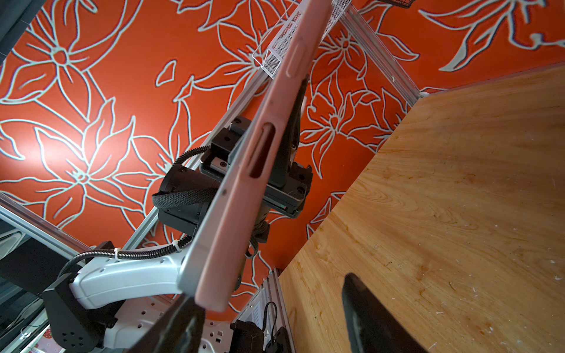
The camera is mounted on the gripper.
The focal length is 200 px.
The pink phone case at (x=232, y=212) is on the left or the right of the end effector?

left

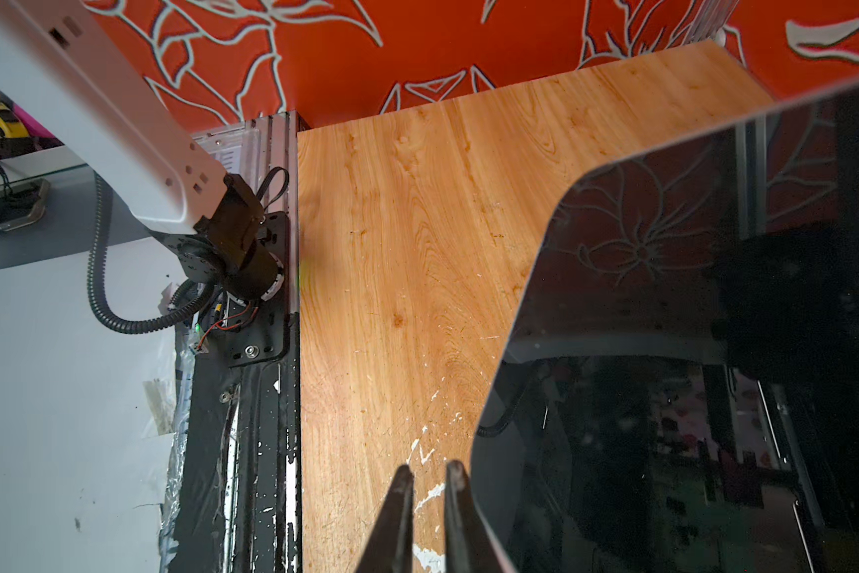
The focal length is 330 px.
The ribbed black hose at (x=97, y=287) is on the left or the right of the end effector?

left

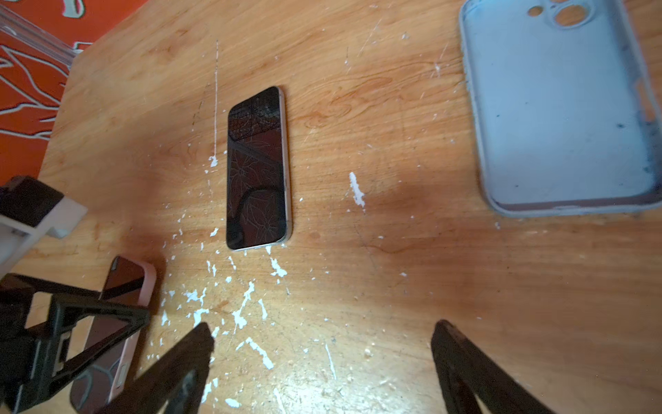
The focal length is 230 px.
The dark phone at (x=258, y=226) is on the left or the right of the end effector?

left

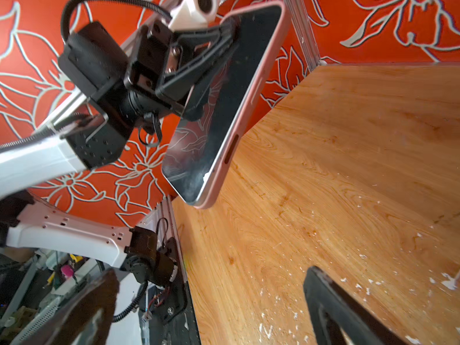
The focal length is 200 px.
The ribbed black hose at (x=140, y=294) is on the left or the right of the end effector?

left

